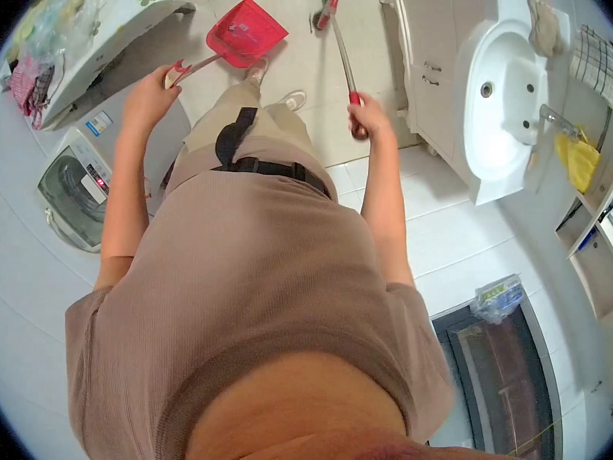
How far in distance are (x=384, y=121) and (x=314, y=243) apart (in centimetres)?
31.8

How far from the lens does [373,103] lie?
1.353 ft

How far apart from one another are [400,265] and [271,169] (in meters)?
0.25

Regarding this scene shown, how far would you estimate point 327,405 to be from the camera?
120 mm

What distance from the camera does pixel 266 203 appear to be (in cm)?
20.7

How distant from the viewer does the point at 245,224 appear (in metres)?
0.19

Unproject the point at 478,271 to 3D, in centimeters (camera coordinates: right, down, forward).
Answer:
(85.9, 20.9, 93.7)

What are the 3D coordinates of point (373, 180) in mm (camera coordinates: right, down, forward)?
(121, -89, 407)

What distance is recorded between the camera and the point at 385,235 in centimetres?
37.4

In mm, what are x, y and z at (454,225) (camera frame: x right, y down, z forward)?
(709, -23, 973)

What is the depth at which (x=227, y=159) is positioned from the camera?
28.7 centimetres

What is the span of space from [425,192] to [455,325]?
0.71 meters

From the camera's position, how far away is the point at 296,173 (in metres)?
0.29

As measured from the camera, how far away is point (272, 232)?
19.0 cm

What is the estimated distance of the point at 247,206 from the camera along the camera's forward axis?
19.8 centimetres
